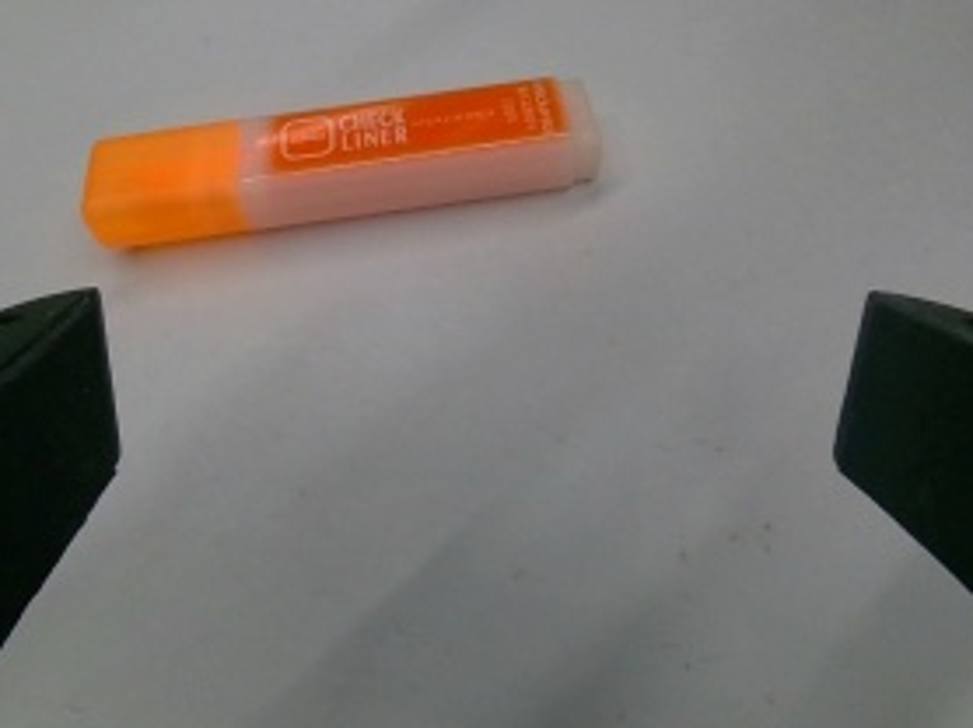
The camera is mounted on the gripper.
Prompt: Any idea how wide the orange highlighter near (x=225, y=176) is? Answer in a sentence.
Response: Measured across, the orange highlighter near (x=225, y=176) comes to 0.024 m.

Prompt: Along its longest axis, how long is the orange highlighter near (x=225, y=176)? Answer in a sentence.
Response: In real life, the orange highlighter near (x=225, y=176) is about 0.115 m long.

